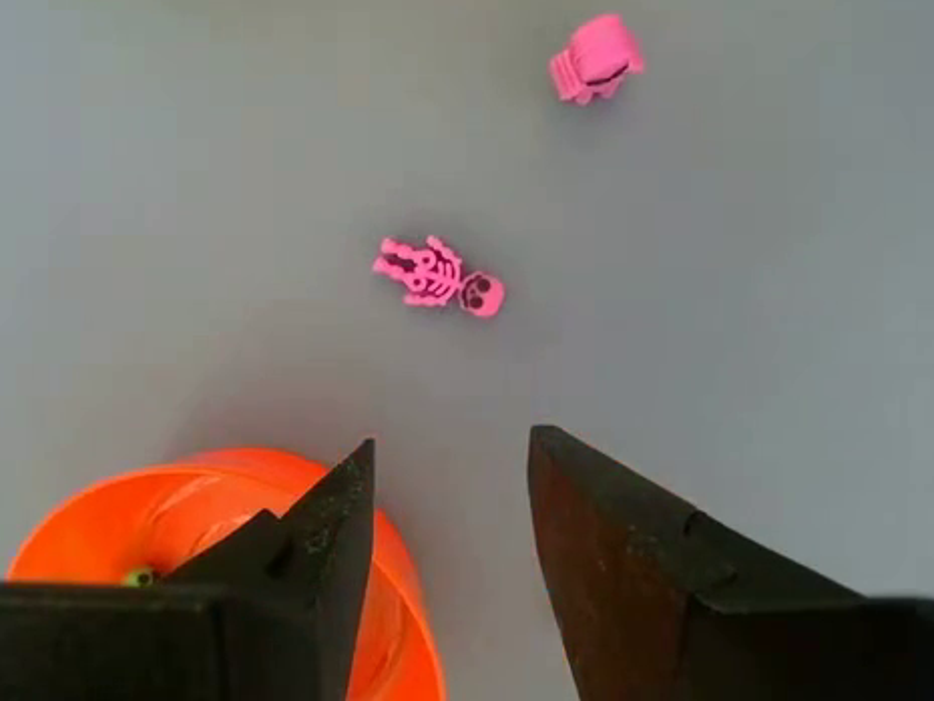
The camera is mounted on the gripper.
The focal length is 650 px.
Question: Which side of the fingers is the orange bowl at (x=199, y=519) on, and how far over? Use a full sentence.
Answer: The off-center distance of the orange bowl at (x=199, y=519) from the gripper centerline is 6.4 cm left.

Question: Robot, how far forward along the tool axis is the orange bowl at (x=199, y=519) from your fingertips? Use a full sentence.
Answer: Along where the gripper points, the separation between its tips and the orange bowl at (x=199, y=519) is 7.3 cm.

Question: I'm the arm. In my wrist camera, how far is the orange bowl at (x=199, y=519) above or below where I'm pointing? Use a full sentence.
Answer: In the eye-in-hand camera, the up/down gap between the gripper's aim and the orange bowl at (x=199, y=519) is 6.3 cm down.

